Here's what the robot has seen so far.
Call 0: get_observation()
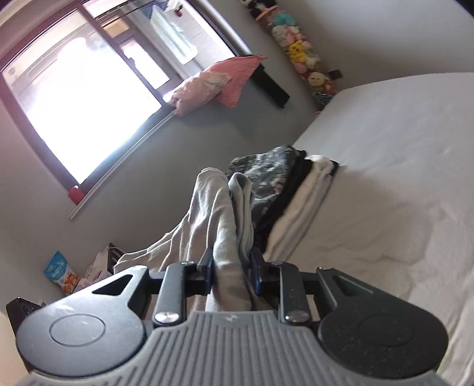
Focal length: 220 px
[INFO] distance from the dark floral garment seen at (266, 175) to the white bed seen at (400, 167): 36 centimetres
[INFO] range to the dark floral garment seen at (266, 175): 53 centimetres
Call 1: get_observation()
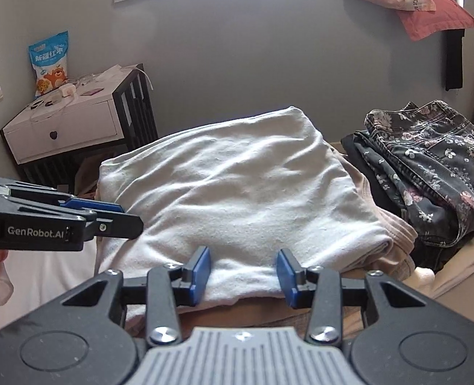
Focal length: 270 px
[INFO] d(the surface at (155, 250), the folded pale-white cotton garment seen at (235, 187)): 6 centimetres
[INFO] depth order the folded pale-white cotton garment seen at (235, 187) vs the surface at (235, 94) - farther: The surface at (235, 94)
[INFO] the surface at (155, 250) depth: 15 centimetres
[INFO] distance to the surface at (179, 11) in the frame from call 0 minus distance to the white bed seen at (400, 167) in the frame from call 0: 181 centimetres
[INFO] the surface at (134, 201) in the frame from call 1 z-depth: 19 centimetres
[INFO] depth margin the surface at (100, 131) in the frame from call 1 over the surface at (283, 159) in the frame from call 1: 56 centimetres
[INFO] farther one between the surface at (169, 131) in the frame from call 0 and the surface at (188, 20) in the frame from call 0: The surface at (188, 20) in the frame from call 0
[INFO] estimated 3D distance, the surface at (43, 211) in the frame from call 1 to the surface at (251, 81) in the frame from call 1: 114 centimetres
